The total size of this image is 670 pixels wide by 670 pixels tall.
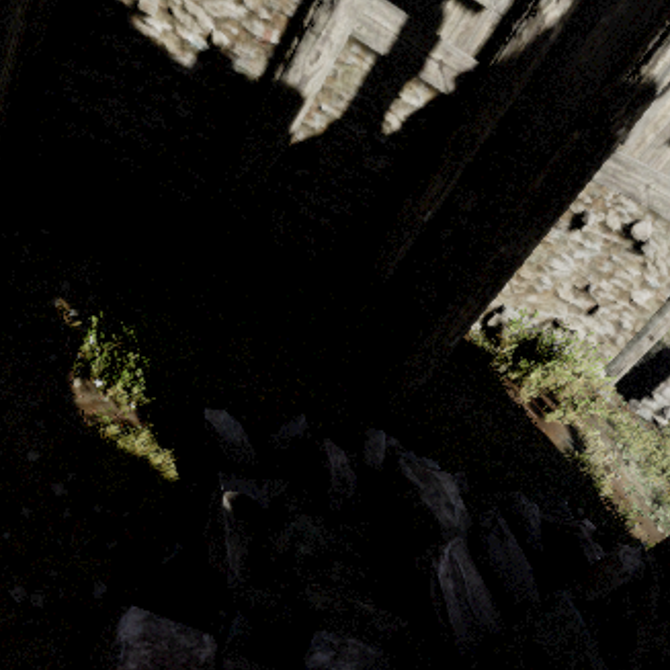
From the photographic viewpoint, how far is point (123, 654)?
2764 mm

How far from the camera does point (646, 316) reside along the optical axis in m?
11.1

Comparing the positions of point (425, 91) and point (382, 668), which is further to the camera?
point (425, 91)

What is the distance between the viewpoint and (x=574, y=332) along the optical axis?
10.8 m

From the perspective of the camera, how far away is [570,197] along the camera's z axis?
6.49 m

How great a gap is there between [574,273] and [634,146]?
1.75 m

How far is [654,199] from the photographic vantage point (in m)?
9.77

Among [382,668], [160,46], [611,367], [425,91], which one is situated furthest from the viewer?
[611,367]

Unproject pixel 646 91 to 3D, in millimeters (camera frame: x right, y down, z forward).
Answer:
(2404, -1895, 6171)

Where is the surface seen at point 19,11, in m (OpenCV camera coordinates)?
(-2.11, -2.13, 4.32)

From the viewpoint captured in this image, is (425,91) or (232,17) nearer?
(232,17)

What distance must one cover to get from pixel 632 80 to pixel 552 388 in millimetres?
4488

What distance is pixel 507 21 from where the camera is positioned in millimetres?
7862

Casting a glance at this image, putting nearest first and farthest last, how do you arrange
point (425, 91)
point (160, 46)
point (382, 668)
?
point (382, 668)
point (160, 46)
point (425, 91)

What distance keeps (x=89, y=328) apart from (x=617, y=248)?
300 inches

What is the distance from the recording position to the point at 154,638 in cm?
293

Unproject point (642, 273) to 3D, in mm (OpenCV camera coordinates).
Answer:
(4212, -761, 10540)

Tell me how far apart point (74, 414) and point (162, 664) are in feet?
8.60

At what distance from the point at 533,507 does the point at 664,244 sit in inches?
224

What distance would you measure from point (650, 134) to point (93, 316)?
7.20 metres

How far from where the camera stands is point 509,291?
10.0 m

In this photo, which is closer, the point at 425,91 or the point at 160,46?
the point at 160,46

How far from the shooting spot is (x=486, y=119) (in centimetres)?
802
